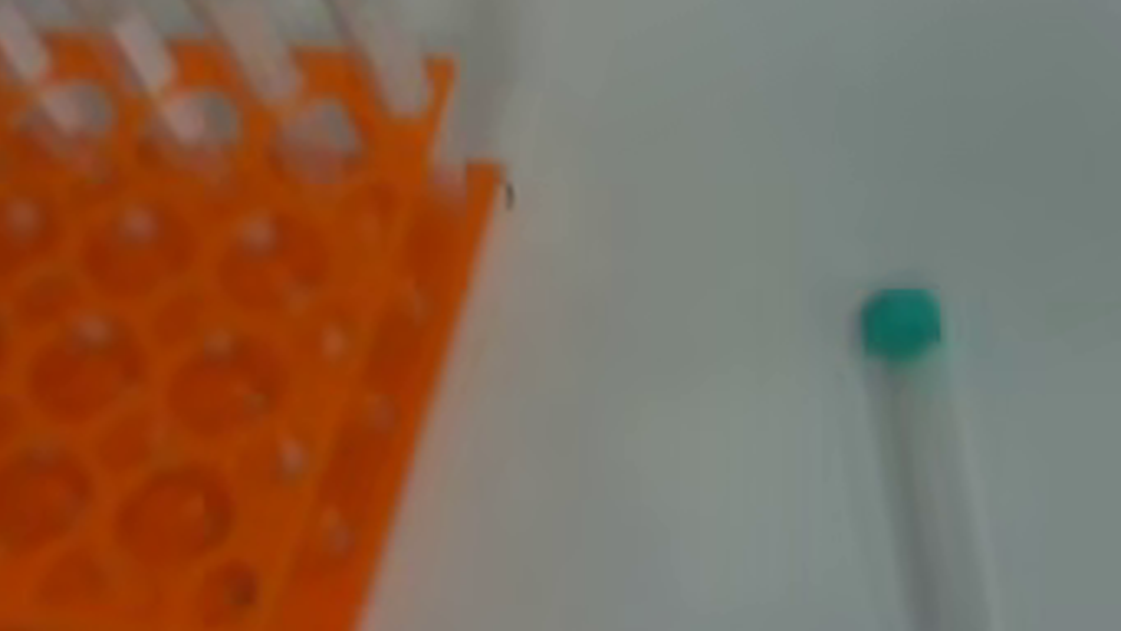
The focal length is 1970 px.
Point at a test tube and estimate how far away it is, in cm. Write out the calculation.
Pixel: (925, 491)
Edges: (888, 515), (975, 500)
Span in pixels = √((975 − 888)² + (515 − 500)²) = 88 px
Actual span ≈ 2.2 cm
Depth = focal length × actual span / span in pixels = 1970 × 2.2 / 88 = 49.2 cm
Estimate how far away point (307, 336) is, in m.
0.482
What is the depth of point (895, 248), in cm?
53.3
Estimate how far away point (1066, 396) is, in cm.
50.3
